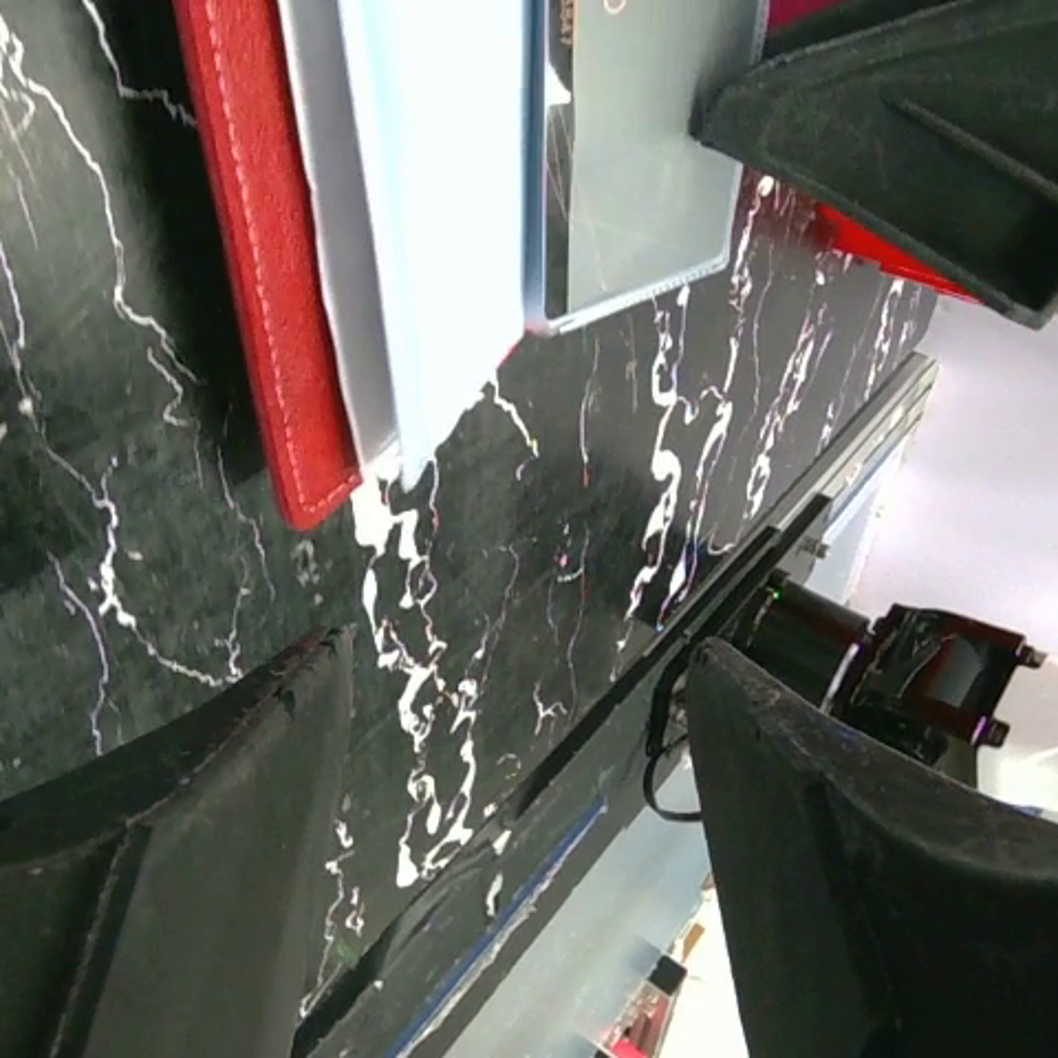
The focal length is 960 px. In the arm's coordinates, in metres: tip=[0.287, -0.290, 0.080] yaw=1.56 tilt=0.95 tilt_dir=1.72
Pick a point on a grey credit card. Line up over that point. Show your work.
Grey credit card: at (640, 56)
Where the gripper would land: (230, 491)
Offset right in the image ~ 0.095 m
Offset up in the image ~ 0.058 m
Image right, in the arm's axes = (cos(yaw), sin(yaw)) = (cos(1.56), sin(1.56)) = (0.011, 1.000)
Image up, in the arm's axes = (-sin(yaw), cos(yaw)) = (-1.000, 0.011)
Move = offset right * image right + offset up * image up = 0.095 * (0.011, 1.000) + 0.058 * (-1.000, 0.011) = (-0.057, 0.096) m
Goal = tip + move = (0.287, -0.290) + (-0.057, 0.096) = (0.230, -0.194) m
Distance to move = sqrt((-0.057)**2 + 0.096**2) = 0.112 m
Lined up before moving (within 0.02 m)? 0.112 >= 0.02, so no
